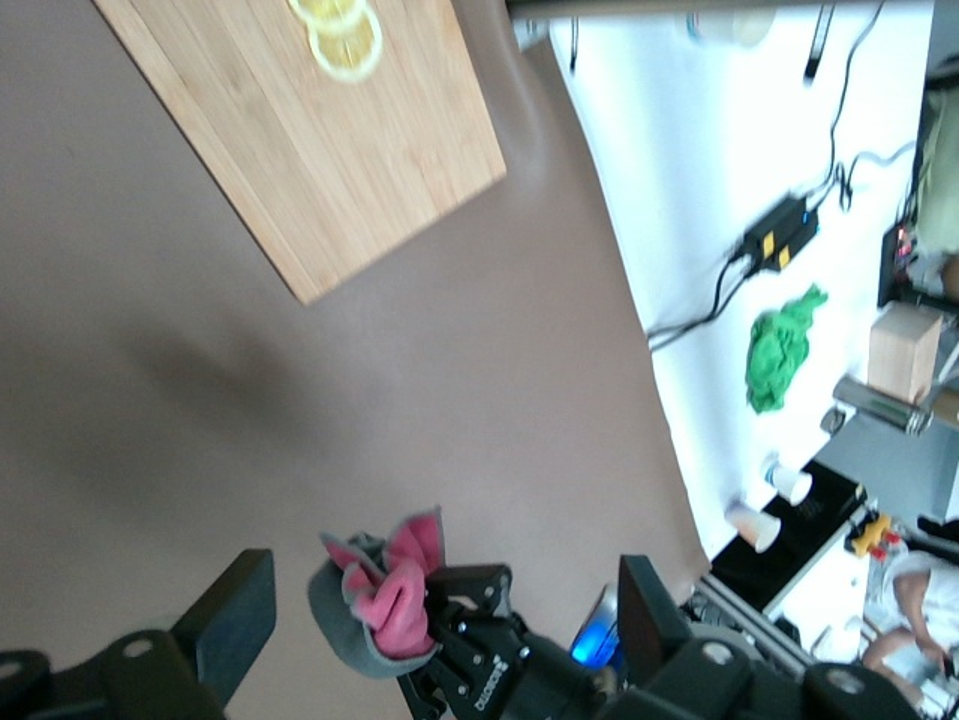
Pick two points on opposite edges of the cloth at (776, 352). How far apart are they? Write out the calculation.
Physical size ≈ 21.1 cm
Edges: (756, 411), (794, 300)
Size in the image = √((794 − 756)² + (411 − 300)²) = 117 px
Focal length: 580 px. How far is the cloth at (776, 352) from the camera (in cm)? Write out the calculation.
Distance from the camera = focal length × physical size ÷ size in the image = 580 × 21.1 ÷ 117 = 104.6 cm
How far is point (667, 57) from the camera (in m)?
0.644
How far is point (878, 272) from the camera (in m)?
1.168
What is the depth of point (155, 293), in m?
0.457
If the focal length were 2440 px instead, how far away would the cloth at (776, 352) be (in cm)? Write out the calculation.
Distance from the camera = focal length × physical size ÷ size in the image = 2440 × 21.1 ÷ 117 = 440.0 cm
